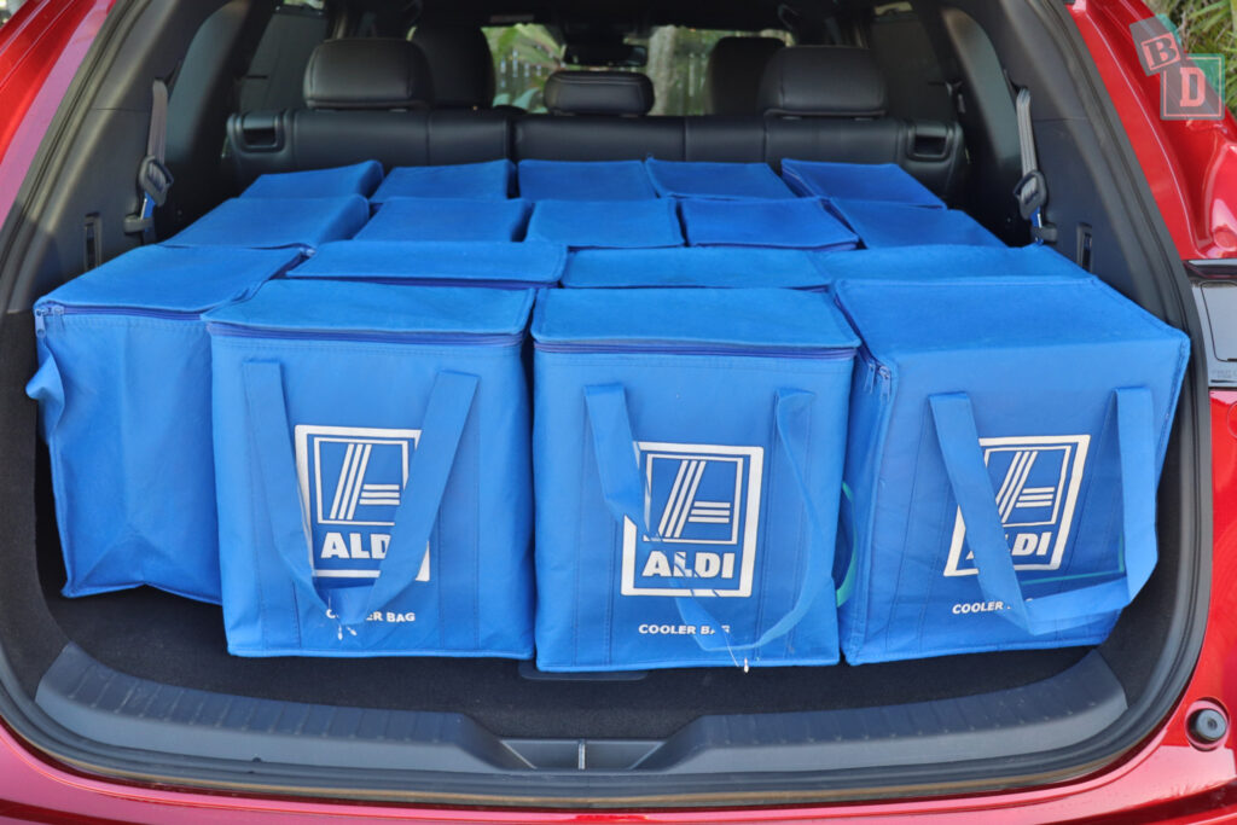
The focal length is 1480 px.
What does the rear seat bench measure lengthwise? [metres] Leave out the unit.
1.21
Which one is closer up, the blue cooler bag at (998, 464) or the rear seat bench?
blue cooler bag
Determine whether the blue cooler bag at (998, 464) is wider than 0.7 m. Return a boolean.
False
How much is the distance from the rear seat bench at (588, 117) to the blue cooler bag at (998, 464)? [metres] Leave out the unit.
1.28
